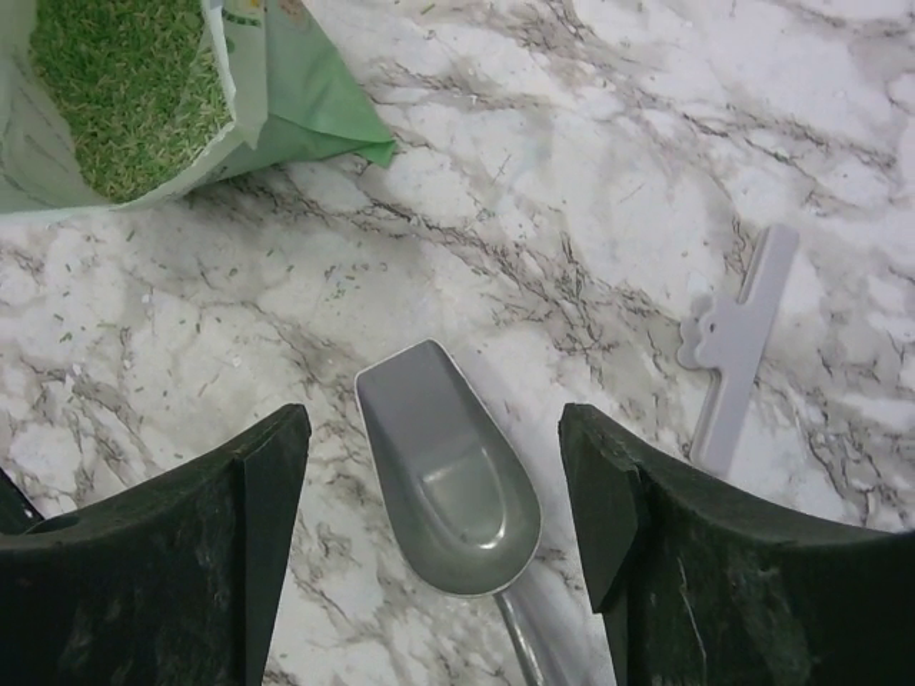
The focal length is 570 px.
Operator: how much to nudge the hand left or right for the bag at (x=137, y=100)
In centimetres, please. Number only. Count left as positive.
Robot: 17.8
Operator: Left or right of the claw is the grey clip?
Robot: right
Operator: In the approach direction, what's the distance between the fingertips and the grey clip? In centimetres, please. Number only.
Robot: 12.4
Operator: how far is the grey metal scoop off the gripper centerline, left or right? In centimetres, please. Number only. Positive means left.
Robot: -0.9
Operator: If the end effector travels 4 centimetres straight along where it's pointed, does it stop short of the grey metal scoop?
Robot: Yes.
